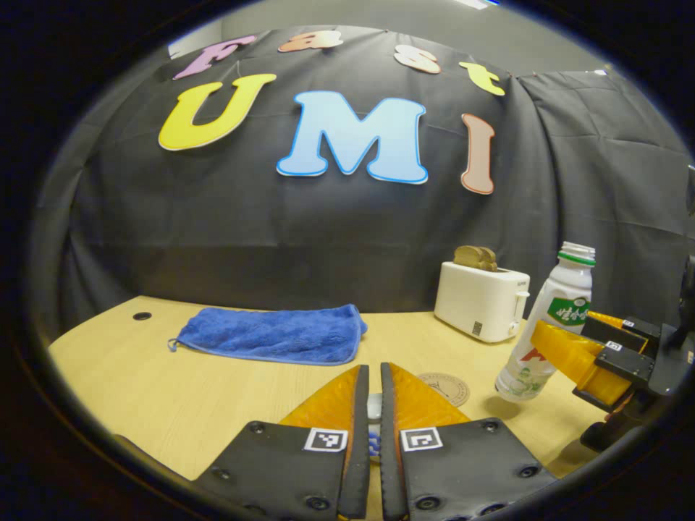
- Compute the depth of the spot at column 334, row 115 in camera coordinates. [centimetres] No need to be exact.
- Maybe 53 cm.
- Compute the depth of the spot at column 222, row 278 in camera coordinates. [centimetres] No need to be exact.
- Maybe 56 cm.
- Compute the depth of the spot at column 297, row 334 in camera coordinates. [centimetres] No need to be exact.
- Maybe 40 cm.
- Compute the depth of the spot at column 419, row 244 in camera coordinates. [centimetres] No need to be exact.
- Maybe 60 cm.
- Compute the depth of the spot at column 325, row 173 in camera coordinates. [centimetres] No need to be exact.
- Maybe 55 cm.
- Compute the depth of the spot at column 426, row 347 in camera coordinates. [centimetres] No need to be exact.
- Maybe 43 cm.
